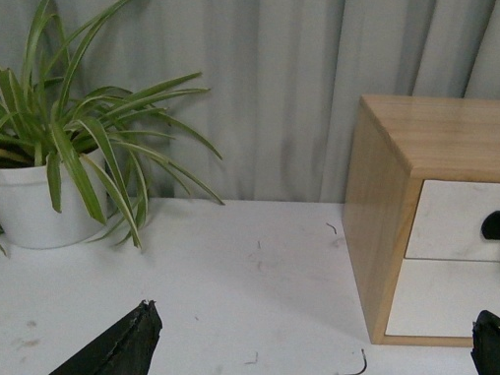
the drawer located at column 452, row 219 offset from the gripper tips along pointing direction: 8.7 in
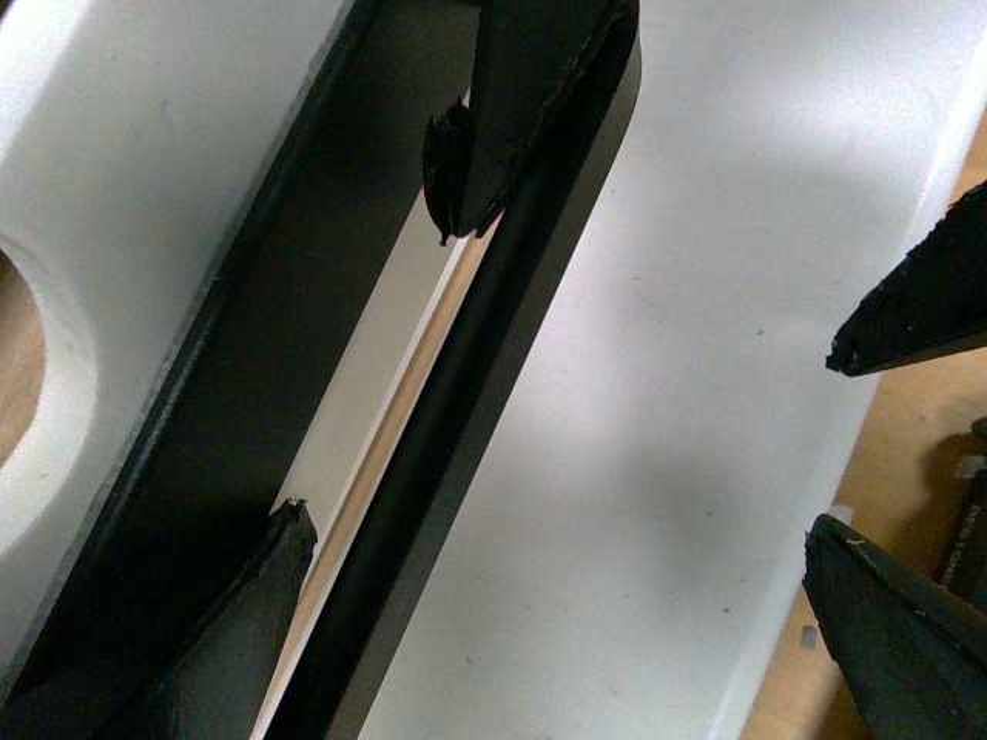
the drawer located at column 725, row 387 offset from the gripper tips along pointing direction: 4.4 in
